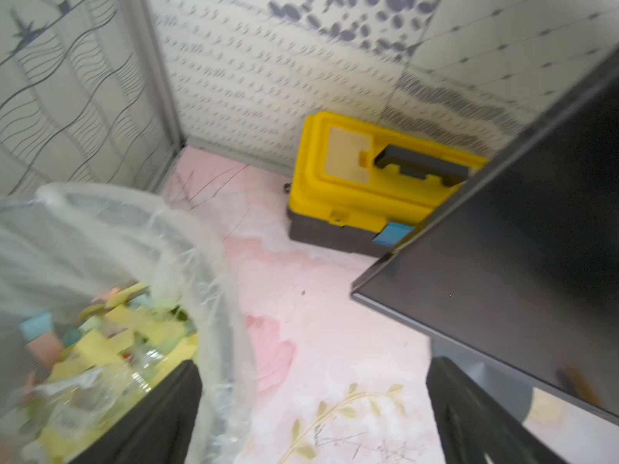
Compared with the fingertips, the sticky note at <34, 326> sits off to the side by 277 millimeters to the left.
The forward distance from the fingertips along the approach axis to the sticky note at <34, 326> is 125 millimeters.
